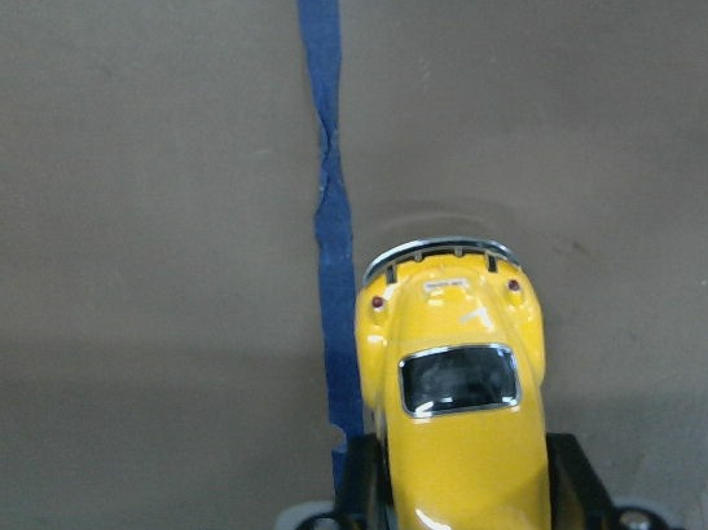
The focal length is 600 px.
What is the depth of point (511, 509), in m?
0.124
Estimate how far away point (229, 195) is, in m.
0.157
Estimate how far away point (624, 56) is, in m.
0.152
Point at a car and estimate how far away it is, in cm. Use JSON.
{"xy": [449, 322], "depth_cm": 13.5}
